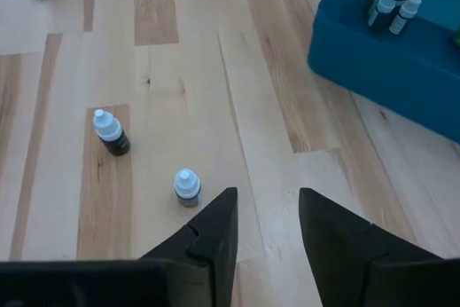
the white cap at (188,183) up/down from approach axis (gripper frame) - Down 1.3 inches.
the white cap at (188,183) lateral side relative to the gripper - Left.
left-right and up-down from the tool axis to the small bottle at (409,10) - Right 6.8 inches and up 3.5 inches.
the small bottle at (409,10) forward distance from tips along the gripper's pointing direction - 9.9 inches.
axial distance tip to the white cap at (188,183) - 3.0 inches.
